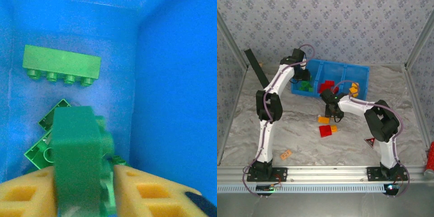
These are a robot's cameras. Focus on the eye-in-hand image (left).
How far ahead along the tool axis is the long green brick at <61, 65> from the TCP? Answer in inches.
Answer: 3.1 in
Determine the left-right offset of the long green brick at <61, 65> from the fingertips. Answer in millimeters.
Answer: left: 21 mm
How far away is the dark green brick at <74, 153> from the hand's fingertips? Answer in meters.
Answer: 0.033 m
